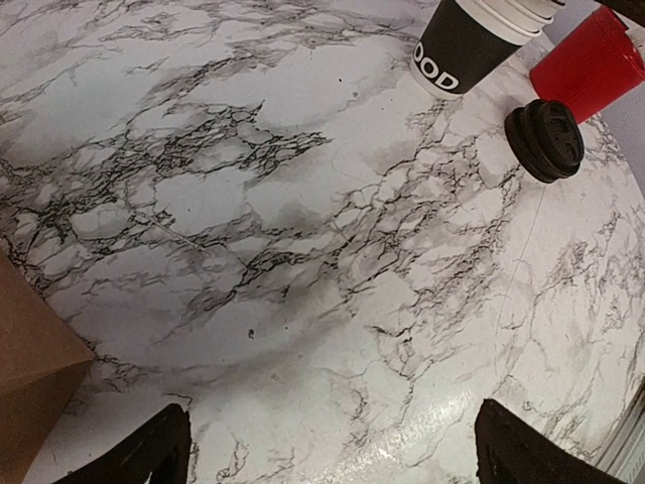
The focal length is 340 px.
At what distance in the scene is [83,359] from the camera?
14.0cm

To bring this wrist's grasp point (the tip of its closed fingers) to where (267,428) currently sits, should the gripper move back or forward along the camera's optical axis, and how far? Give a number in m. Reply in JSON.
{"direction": "forward", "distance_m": 0.079}

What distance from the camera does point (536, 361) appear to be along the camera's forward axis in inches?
9.44

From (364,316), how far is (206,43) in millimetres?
244

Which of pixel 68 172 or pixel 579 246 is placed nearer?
pixel 68 172

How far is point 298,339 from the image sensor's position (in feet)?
0.630

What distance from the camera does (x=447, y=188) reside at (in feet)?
0.848

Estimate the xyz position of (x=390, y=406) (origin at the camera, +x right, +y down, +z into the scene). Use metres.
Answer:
(0.039, 0.099, 0.196)

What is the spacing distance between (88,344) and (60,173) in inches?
4.42

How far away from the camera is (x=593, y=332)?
0.900ft

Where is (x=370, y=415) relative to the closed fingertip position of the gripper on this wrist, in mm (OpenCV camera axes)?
(25, 49, 98)

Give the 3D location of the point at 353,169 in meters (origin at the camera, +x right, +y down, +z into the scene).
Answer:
(0.017, -0.056, 0.236)

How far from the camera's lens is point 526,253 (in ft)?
0.879

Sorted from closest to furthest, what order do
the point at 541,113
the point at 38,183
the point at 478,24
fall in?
the point at 38,183 → the point at 478,24 → the point at 541,113

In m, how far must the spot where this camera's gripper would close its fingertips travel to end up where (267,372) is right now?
0.097

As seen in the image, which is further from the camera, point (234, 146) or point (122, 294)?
point (234, 146)

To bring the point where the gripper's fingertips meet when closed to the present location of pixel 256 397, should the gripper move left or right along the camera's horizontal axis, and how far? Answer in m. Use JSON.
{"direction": "left", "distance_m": 0.041}

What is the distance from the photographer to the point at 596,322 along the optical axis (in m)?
0.280

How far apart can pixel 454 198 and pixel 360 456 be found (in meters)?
0.200

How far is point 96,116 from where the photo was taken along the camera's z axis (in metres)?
0.190

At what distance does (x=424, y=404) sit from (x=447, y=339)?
48mm

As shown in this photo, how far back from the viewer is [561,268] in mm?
280

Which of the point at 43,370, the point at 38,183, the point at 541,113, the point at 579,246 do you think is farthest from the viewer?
the point at 579,246

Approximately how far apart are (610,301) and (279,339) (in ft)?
1.217

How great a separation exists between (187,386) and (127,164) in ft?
0.465

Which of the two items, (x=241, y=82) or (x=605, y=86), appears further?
(x=605, y=86)

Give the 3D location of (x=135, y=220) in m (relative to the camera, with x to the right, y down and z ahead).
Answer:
(-0.116, -0.017, 0.182)
